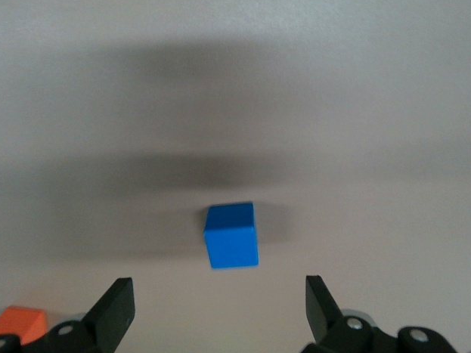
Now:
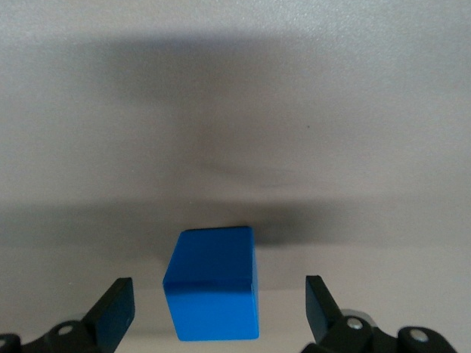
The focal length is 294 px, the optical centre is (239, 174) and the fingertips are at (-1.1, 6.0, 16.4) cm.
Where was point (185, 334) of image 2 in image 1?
[215, 263]
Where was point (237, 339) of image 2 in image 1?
[245, 265]
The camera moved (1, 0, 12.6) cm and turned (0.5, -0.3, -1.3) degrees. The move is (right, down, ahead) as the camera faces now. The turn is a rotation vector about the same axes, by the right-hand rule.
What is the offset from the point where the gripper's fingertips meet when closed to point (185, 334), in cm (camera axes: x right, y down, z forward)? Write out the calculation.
Same point in image 1: (215, 263)
Lens distortion: small
Corrected for the turn = (215, 263) rotated by (-0.5, 0.3, 1.3) degrees = (214, 265)
Parallax in y = 265 − 334 = -69 px
Pixels from centre = 265 − 174 = 91 px
Depth = (focal length × move down − pixels from centre × move ahead) ÷ parallax = (294 × 0 − 91 × 12.6) ÷ (-69) = (0 − 1146.6) ÷ (-69) = -1146.6 ÷ (-69) = 16.6 cm
Right of the camera = (x − centre x) × depth ÷ focal length = (185 − 239) × 16.6 ÷ 294 = -3.0 cm
Down from the camera = (y − centre y) × depth ÷ focal length = (334 − 174) × 16.6 ÷ 294 = 9.0 cm
Offset = (right, down, depth) − fingertips = (-3.0, 9.0, 16.6) − (-1.1, 6.0, 16.4) = (-1.9, 3.0, 0.2) cm
Between the fingers? no
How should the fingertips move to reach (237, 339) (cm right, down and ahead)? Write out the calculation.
Same point in image 1: (245, 265)
Lens distortion: small
Corrected for the turn = (245, 265) rotated by (-0.5, 0.3, 1.3) degrees = (244, 268)
Parallax in y = 268 − 339 = -71 px
Pixels from centre = 268 − 174 = 94 px
Depth = (focal length × move down − pixels from centre × move ahead) ÷ parallax = (294 × 0 − 94 × 12.6) ÷ (-71) = (0 − 1184.4) ÷ (-71) = -1184.4 ÷ (-71) = 16.7 cm
Right of the camera = (x − centre x) × depth ÷ focal length = (237 − 239) × 16.7 ÷ 294 = -0.1 cm
Down from the camera = (y − centre y) × depth ÷ focal length = (339 − 174) × 16.7 ÷ 294 = 9.4 cm
Offset = (right, down, depth) − fingertips = (-0.1, 9.4, 16.7) − (-1.1, 6.0, 16.4) = (1.0, 3.4, 0.3) cm
Between the fingers? no
